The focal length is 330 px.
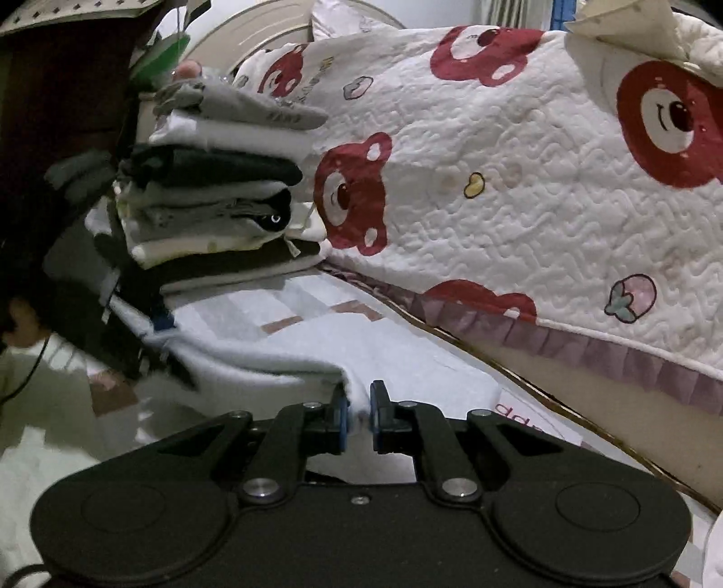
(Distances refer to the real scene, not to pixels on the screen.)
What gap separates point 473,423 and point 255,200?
0.476m

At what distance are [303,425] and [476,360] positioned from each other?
0.451 metres

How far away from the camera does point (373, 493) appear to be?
56 millimetres

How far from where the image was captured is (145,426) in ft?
0.831

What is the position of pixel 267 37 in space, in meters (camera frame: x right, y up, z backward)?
(-0.389, 1.154, -1.009)

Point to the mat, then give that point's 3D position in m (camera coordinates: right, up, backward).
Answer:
(288, 312), at (-0.108, 0.001, -0.504)

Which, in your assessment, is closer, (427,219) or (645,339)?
(645,339)

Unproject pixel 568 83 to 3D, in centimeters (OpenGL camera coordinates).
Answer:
(30.3, 33.4, -32.9)

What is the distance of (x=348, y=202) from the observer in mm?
640

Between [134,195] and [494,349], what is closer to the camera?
[134,195]

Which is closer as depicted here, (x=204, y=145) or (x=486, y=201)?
(x=204, y=145)

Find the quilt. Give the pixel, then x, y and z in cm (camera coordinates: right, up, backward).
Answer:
(519,189), at (22.8, 17.6, -41.6)

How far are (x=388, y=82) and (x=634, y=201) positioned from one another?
1.577 ft

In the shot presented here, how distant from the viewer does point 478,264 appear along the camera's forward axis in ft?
1.580

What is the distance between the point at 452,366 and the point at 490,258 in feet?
0.588

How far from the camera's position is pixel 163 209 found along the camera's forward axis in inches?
14.89

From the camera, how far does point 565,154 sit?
357mm

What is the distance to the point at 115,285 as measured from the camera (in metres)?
0.200

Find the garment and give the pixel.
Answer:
(280, 358)

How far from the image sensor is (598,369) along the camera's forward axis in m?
0.371
